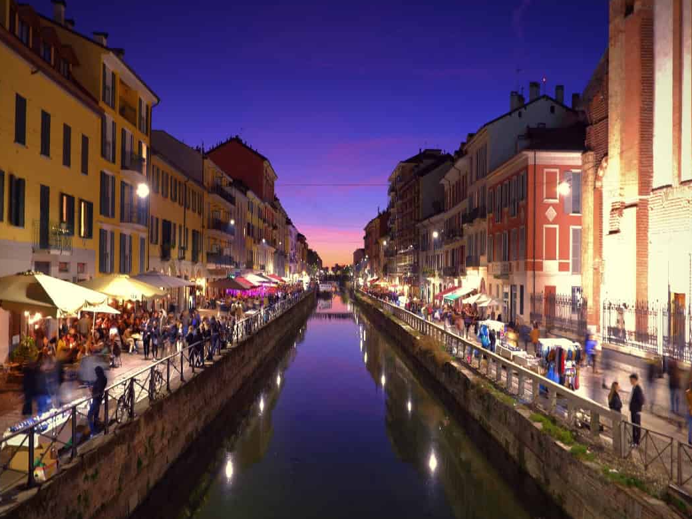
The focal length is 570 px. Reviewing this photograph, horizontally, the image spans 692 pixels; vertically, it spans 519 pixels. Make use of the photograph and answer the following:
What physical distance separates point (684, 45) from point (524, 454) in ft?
44.8

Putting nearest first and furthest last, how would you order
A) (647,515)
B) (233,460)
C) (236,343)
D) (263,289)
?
(647,515) → (233,460) → (236,343) → (263,289)

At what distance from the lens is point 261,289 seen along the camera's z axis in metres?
52.6

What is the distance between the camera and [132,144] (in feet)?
91.4

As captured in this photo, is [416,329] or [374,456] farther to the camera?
[416,329]

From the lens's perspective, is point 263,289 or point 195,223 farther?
point 263,289

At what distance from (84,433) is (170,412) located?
4156 millimetres

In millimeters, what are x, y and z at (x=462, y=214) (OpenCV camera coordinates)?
(9437, -3645, 46526)

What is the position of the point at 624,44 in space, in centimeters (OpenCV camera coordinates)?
(1023, -789, 2130)

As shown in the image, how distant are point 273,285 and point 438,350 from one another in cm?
2115

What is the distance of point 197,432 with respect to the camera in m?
16.4

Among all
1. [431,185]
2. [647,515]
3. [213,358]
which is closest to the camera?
[647,515]

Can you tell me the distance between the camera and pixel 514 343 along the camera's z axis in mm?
22908

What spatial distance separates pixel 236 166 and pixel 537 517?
6331 cm

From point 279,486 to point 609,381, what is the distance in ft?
33.4

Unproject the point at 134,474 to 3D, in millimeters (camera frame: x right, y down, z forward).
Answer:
(-4128, 4191, 10879)

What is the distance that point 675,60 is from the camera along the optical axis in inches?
727

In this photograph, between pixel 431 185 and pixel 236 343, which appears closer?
pixel 236 343

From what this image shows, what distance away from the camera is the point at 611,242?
22.2 m

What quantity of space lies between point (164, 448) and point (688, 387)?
37.5 feet

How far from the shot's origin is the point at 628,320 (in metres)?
19.7

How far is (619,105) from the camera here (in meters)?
21.7

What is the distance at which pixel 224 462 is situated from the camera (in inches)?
617
